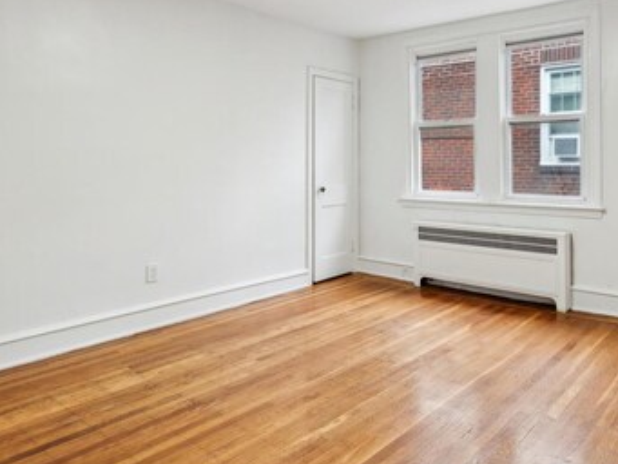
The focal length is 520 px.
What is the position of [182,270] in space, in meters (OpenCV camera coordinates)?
(-1.00, 0.29, 4.30)

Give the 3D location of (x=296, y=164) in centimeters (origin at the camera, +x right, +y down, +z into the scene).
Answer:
(-11, -69, 513)

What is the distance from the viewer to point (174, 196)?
419cm

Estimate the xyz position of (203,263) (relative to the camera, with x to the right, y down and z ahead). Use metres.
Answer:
(-0.86, 0.24, 4.45)

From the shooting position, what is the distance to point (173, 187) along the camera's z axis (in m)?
4.17

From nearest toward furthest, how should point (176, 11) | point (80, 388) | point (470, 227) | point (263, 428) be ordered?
1. point (263, 428)
2. point (80, 388)
3. point (176, 11)
4. point (470, 227)

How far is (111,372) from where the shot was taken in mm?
3361

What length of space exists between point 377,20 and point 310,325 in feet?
9.61

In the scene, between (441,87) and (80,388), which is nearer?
(80,388)

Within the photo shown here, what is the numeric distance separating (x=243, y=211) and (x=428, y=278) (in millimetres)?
2004

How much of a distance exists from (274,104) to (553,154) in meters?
2.60

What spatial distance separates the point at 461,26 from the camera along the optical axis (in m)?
4.79

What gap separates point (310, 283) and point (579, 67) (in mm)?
3247

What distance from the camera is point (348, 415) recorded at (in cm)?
270

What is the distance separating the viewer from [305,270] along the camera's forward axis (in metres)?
5.35

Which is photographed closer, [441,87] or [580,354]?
[580,354]

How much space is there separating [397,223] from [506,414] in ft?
10.1

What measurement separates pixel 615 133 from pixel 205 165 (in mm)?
3380

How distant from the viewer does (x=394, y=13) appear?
180 inches

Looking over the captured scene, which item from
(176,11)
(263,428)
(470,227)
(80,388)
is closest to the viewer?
(263,428)

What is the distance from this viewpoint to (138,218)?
13.1ft

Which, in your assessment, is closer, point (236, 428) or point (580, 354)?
point (236, 428)

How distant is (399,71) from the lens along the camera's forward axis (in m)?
5.33
